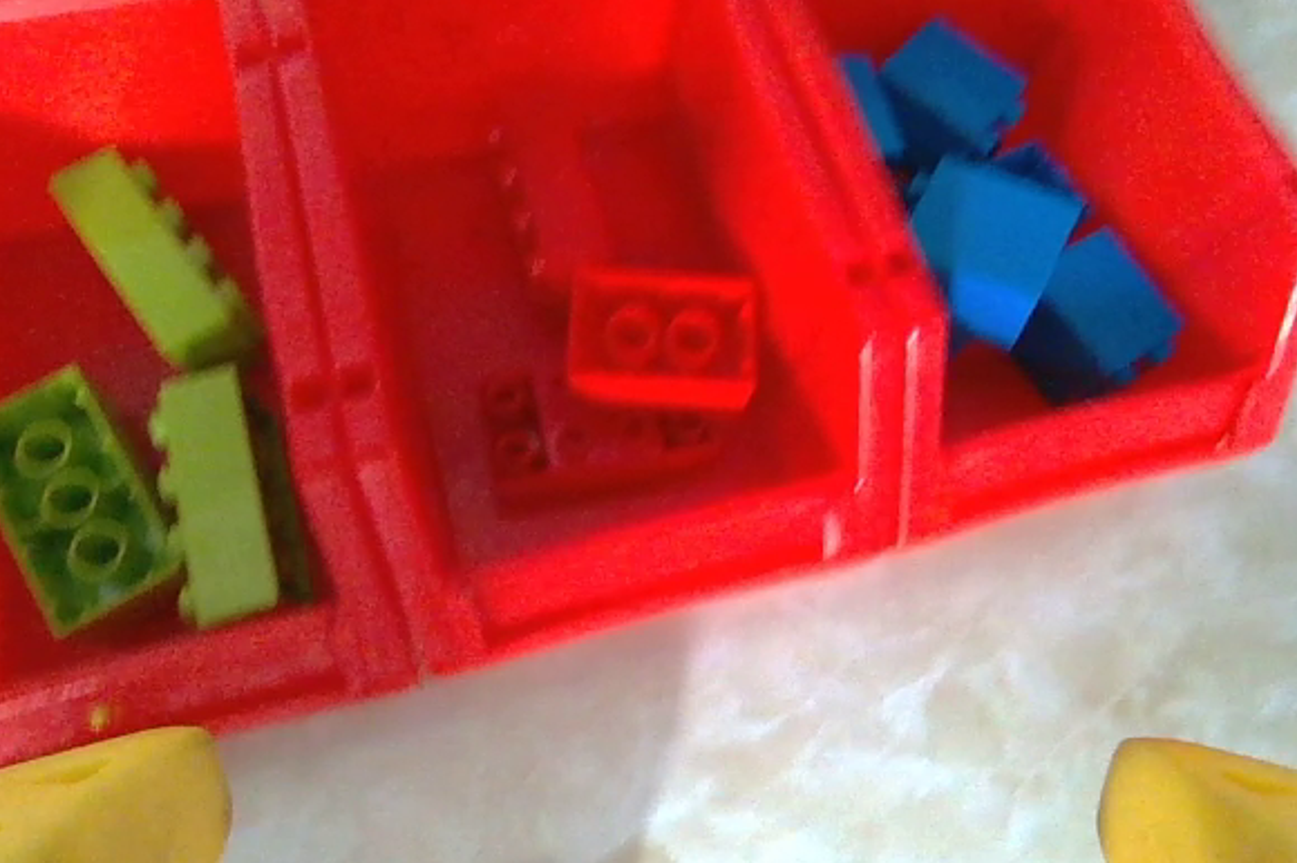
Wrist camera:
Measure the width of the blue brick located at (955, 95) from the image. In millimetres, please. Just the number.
42
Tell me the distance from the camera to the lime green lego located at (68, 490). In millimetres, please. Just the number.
222
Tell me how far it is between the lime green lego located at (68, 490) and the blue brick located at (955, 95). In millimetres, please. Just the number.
278
